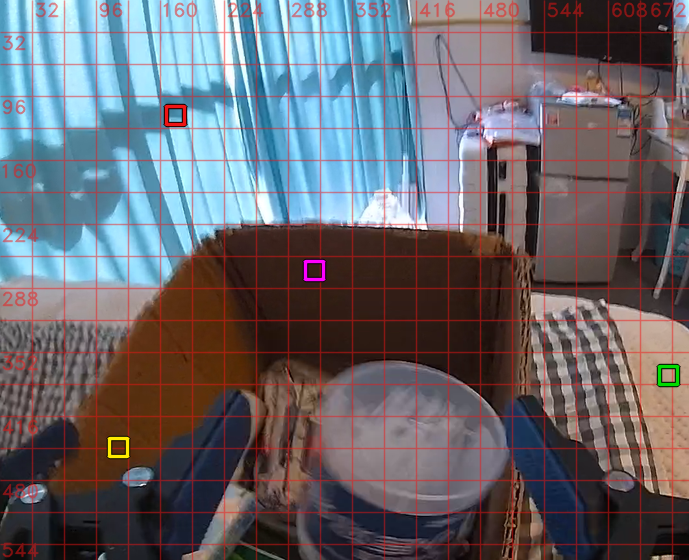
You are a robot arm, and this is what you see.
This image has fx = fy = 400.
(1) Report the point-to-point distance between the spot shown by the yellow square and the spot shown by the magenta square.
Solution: 7.3 inches
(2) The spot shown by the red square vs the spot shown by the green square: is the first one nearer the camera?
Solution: no
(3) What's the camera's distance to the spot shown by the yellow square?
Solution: 8.4 inches
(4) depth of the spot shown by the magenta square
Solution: 11.3 inches
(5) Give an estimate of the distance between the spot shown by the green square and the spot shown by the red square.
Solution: 72.2 inches
